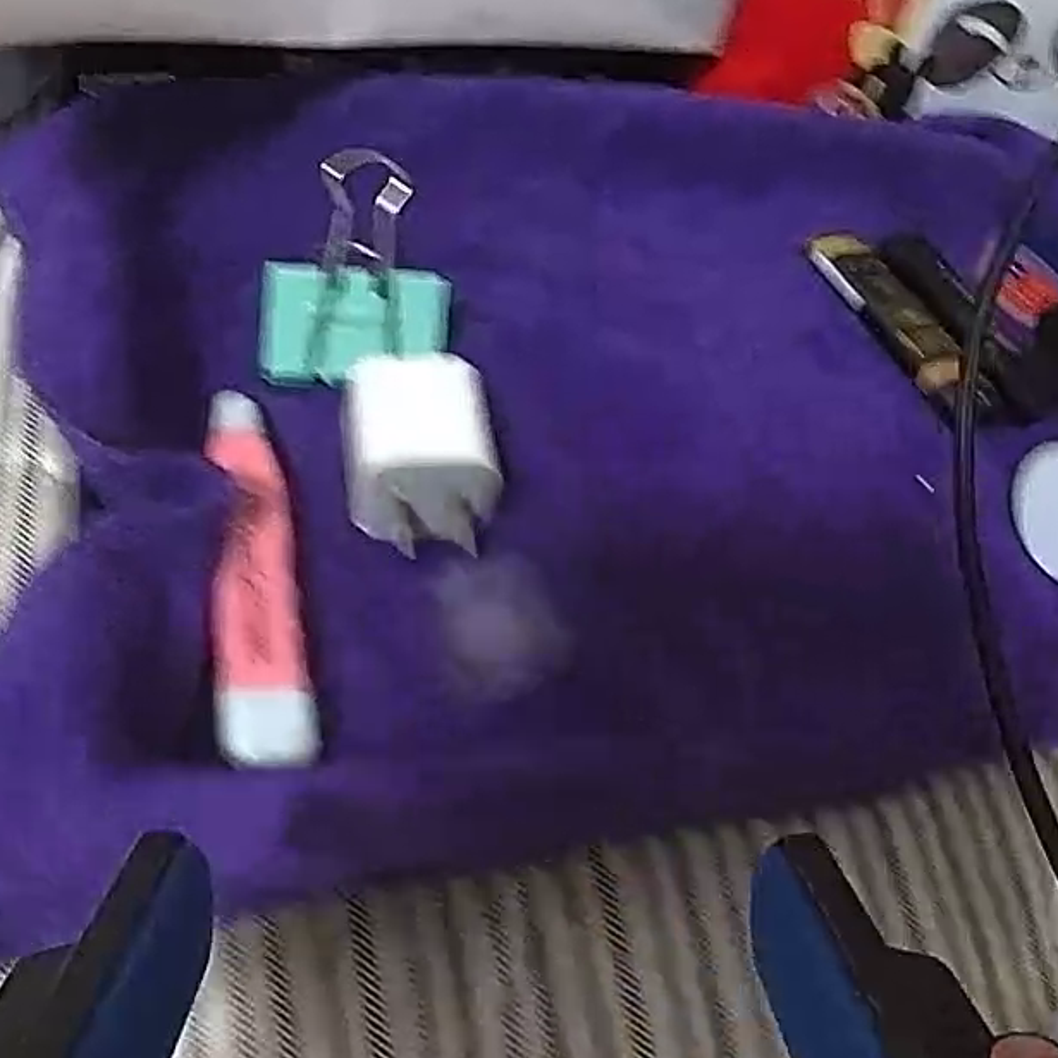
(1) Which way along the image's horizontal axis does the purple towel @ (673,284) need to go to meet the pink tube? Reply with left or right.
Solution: Left.
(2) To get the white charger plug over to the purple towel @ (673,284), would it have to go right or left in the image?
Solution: Right.
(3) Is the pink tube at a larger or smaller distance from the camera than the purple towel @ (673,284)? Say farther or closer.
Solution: Closer.
